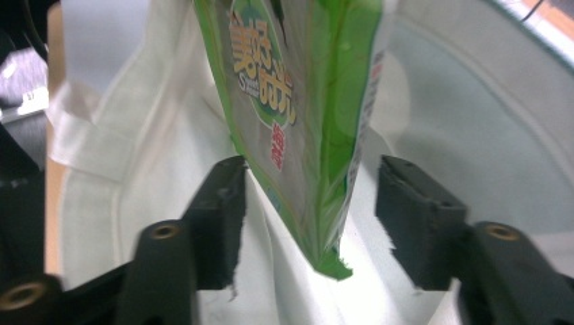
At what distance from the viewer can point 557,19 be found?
0.345m

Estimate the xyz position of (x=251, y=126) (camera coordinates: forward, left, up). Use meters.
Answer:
(0.115, 0.014, 0.014)

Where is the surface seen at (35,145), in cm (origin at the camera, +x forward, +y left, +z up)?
(106.3, 91.2, 6.0)

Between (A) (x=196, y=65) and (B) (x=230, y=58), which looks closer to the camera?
(B) (x=230, y=58)

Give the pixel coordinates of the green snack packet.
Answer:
(298, 102)

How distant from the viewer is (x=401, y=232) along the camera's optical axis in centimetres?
8.6

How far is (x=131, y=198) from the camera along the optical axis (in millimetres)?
172

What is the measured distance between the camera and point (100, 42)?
1.068 ft

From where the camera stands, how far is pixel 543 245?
0.136 meters

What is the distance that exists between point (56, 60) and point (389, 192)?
398 mm

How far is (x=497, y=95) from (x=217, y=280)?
0.151m

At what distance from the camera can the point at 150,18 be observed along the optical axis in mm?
162

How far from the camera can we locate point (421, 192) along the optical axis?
7.7cm

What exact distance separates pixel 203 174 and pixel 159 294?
130mm

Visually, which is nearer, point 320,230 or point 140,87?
point 320,230

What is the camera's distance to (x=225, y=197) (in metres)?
0.080

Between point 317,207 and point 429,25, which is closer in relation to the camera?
point 317,207

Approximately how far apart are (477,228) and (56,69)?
41.4 cm
